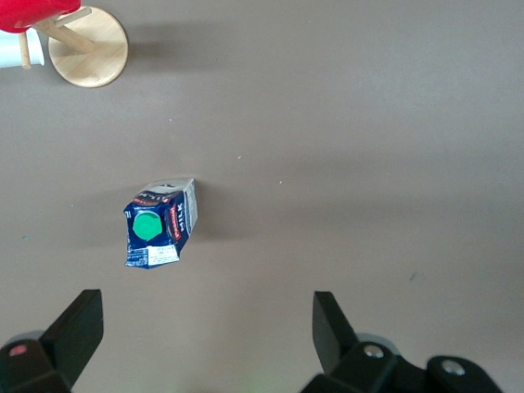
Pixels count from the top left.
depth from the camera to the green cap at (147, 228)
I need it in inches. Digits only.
16.8
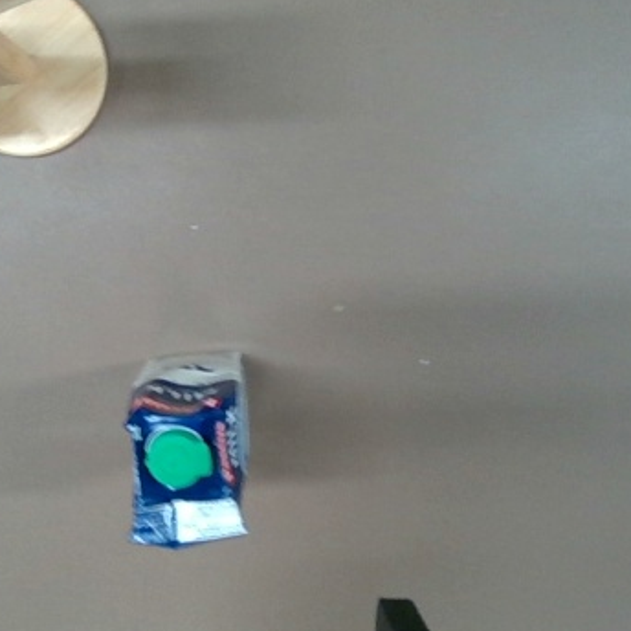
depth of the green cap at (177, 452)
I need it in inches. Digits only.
15.4
